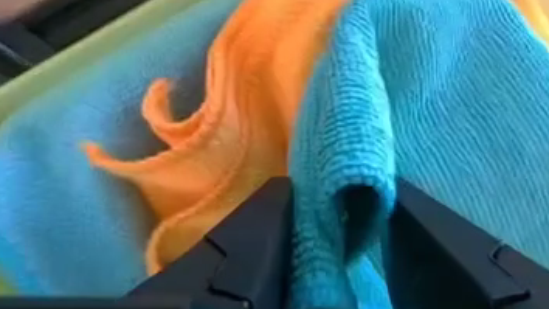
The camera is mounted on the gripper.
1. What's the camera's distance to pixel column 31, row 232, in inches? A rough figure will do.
6 inches
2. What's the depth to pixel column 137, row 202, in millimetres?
153 millimetres
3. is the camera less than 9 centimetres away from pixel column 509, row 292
yes
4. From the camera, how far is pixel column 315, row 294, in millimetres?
88 millimetres
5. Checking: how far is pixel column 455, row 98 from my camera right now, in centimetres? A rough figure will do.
14 centimetres
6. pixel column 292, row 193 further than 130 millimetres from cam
no
